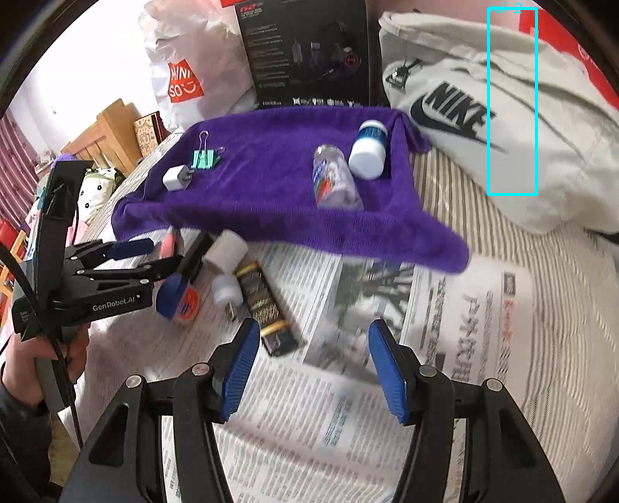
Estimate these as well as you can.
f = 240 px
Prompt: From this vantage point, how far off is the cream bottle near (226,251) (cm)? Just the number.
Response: 17.8

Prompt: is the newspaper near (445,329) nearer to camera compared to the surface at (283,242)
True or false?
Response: true

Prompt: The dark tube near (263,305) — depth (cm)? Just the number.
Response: 16.7

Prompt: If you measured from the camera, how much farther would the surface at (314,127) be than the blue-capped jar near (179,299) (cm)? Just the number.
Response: 13.7

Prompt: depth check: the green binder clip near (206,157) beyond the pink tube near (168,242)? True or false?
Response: true

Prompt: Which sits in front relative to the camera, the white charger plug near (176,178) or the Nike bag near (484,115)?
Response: Nike bag

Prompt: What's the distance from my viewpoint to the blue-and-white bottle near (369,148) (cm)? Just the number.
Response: 20.5

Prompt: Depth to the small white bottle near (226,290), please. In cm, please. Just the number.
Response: 16.4

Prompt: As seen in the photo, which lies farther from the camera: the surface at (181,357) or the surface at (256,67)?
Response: surface at (256,67)

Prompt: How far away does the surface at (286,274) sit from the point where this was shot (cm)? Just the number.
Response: 18.9

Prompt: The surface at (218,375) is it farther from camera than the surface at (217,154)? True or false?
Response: false

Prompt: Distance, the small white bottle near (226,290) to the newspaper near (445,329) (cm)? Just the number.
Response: 16.0

